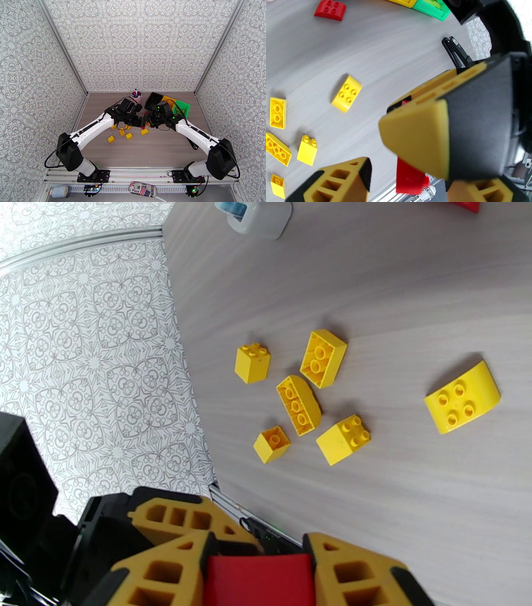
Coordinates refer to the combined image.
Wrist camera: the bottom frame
Q: how far is the red brick located at (259, 583) from the yellow bricks located at (323, 357) in real life
In millimeters, please. Tell me briefly.
A: Around 219 mm.
Q: What depth does the camera see the red brick located at (259, 583) at (millimeters)? Answer in a sentence.
A: It's 68 mm away.
Q: The yellow bricks located at (323, 357): how long (millimeters)? Tell me briefly.
A: Best guess, 53 mm.
Q: Let me know the depth of the yellow bricks located at (323, 357). In millimeters, please. Tell me briefly.
A: About 256 mm.
